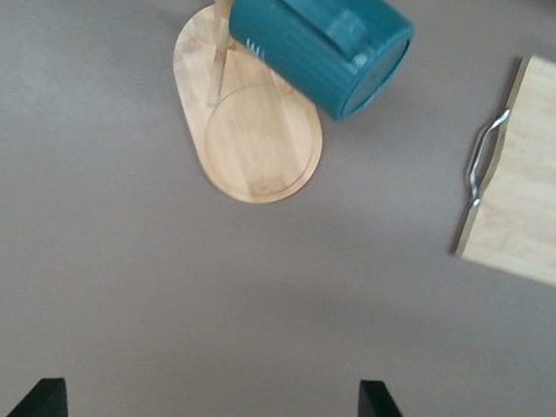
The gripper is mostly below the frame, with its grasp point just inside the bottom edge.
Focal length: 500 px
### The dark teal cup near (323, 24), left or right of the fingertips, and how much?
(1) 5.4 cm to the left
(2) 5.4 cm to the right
2

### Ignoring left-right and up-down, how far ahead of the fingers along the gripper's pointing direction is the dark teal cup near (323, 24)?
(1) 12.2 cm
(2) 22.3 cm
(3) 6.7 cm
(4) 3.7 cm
1

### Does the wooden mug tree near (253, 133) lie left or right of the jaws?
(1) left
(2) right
2

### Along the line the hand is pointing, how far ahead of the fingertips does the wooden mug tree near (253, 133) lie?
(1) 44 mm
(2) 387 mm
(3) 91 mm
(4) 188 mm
2

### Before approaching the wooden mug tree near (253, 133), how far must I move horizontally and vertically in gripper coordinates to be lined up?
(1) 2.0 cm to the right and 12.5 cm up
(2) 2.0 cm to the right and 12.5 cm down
1

